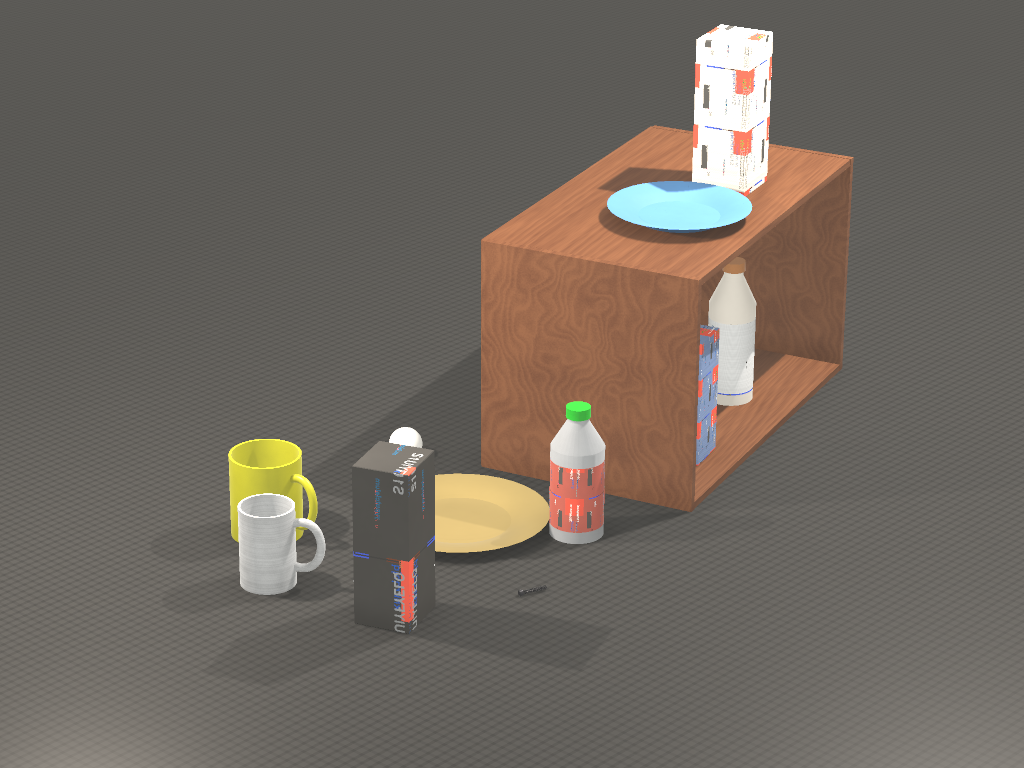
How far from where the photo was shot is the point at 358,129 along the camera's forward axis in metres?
5.059

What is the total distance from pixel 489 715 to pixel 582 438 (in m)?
0.464

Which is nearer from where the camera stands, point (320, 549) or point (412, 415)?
point (320, 549)

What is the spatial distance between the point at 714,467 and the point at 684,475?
0.123 m

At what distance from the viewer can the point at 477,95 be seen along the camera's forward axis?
5.238m

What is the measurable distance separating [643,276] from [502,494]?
1.095 feet

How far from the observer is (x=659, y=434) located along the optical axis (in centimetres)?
366.3

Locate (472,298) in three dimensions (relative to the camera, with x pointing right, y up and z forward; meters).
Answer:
(-0.057, 0.124, 4.341)

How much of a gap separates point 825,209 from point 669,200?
306 millimetres

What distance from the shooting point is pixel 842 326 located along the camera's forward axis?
13.368ft

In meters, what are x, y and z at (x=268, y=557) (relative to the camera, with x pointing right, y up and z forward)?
(-0.282, -0.201, 3.451)

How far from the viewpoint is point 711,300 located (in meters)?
3.932

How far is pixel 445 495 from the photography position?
3708mm

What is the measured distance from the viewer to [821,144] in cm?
500.0

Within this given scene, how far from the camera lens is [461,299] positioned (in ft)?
14.230

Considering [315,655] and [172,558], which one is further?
[172,558]

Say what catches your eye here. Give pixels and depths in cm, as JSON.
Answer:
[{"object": "bottle", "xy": [577, 479], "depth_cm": 356.4}]

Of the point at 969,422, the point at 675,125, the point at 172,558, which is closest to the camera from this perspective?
the point at 172,558
